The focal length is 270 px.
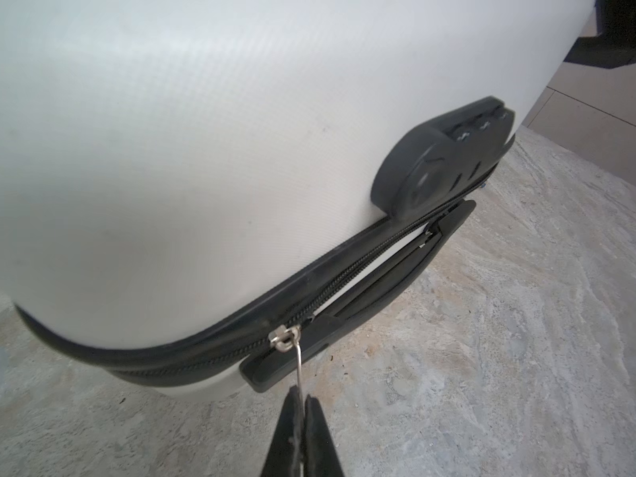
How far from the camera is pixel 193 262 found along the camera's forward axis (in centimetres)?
6.0

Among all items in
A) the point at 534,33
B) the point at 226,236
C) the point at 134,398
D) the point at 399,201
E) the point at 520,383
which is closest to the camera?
the point at 226,236

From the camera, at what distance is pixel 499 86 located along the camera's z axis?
4.58 inches

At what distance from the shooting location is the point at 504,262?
12.29 inches

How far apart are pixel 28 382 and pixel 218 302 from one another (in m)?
0.202

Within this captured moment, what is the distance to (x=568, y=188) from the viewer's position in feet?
1.431

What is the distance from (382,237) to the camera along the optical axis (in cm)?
11.1

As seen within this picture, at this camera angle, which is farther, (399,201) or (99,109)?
(399,201)

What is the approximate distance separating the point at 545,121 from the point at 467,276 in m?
0.488

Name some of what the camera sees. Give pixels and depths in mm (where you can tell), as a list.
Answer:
- slider [281,336]: 97 mm
- black zipper band [175,359]

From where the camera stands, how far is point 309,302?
100 mm

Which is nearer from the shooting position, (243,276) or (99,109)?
(99,109)

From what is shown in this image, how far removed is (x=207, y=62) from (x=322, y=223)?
0.050 meters

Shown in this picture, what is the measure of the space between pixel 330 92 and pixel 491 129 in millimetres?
81

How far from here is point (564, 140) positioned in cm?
54.9

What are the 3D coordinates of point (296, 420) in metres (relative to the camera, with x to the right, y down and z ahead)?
(-0.006, 0.048, 0.072)

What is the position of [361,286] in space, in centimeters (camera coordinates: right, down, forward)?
(2.4, 2.6, 15.2)

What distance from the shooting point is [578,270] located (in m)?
0.325
